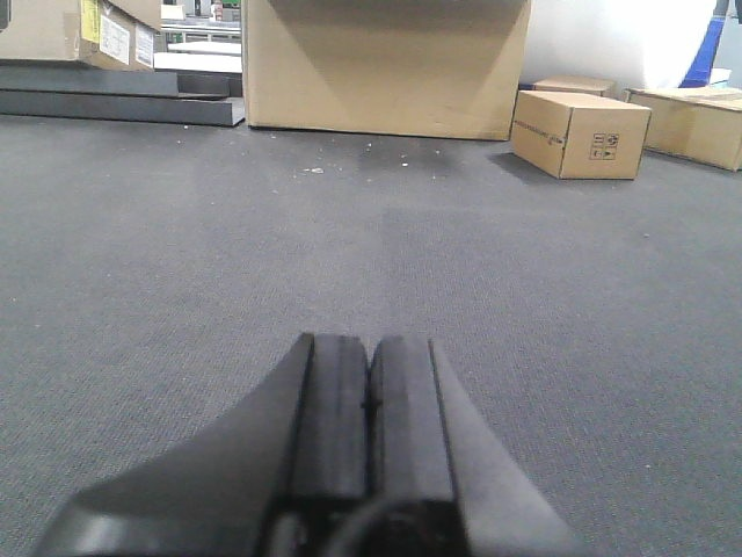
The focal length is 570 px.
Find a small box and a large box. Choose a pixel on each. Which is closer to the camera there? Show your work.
Small box: at (580, 134), depth: about 73.8 cm
Large box: at (383, 64), depth: about 90.9 cm
Compare the depths: 73.8 < 90.9
Answer: small box
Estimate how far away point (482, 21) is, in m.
0.896
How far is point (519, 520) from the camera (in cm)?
6.7
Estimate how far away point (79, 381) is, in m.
0.323
